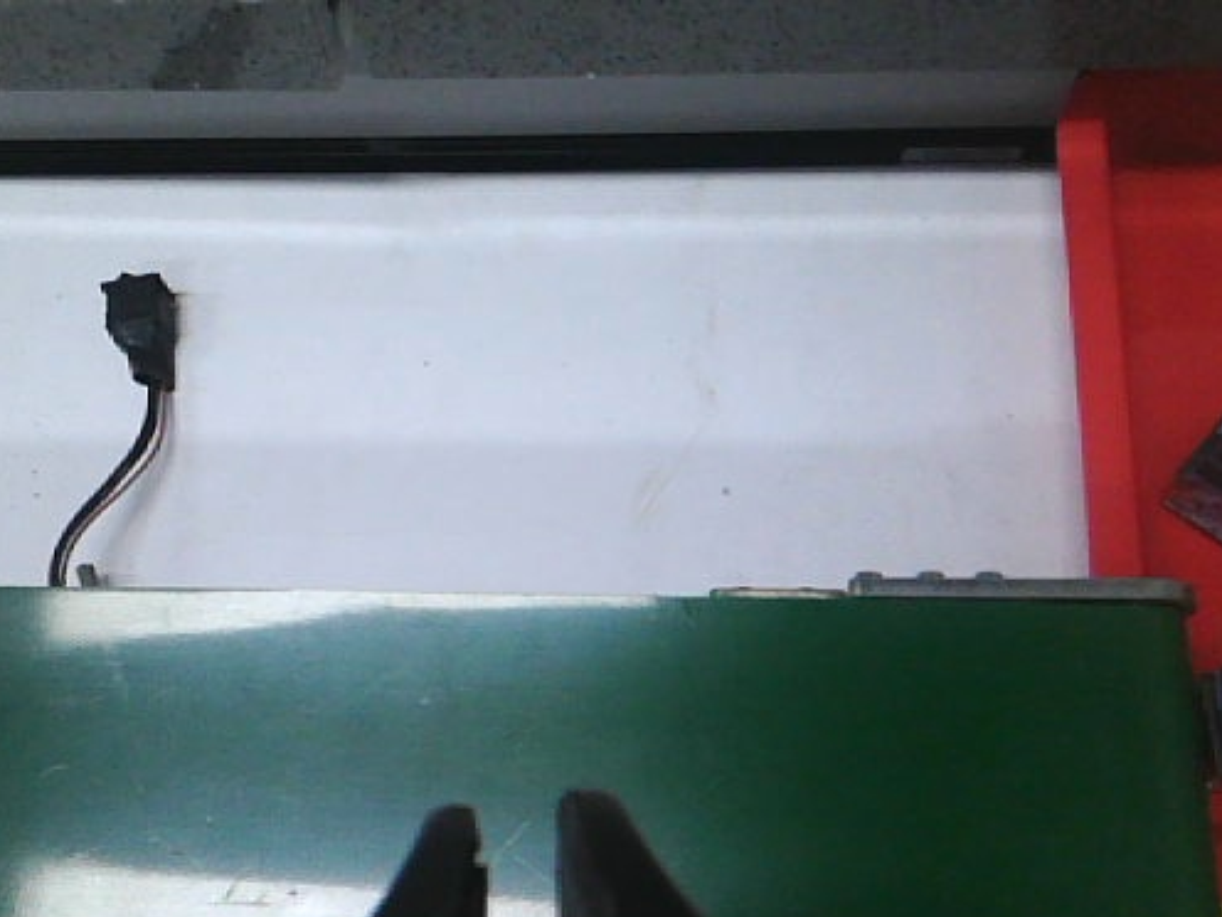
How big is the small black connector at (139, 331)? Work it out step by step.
Real size ≈ 3.6 cm
Opposite edges: (139, 277), (139, 380)
Size in the image = 380 − 277 = 103 px
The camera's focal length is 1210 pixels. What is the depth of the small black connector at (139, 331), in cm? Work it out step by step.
Distance from the camera = focal length × real size / size in the image = 1210 × 3.6 / 103 = 42.3 cm
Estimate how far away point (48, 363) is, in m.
0.418
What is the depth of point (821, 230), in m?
0.399
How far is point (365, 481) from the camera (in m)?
0.389
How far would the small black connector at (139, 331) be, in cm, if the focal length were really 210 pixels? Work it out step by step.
Distance from the camera = focal length × real size / size in the image = 210 × 3.6 / 103 = 7.3 cm
